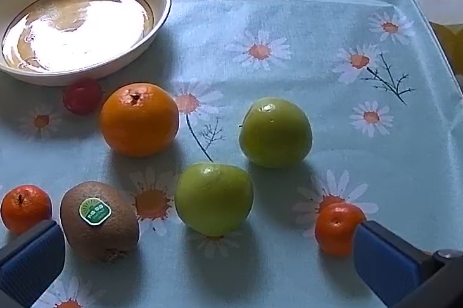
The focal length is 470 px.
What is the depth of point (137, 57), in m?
0.431
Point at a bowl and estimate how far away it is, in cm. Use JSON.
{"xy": [66, 23], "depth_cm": 48.7}
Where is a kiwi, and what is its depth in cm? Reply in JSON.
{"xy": [109, 240], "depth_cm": 29.6}
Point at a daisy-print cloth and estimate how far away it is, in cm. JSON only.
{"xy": [355, 52], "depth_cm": 45.7}
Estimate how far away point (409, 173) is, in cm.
35.9
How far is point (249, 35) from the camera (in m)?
0.477
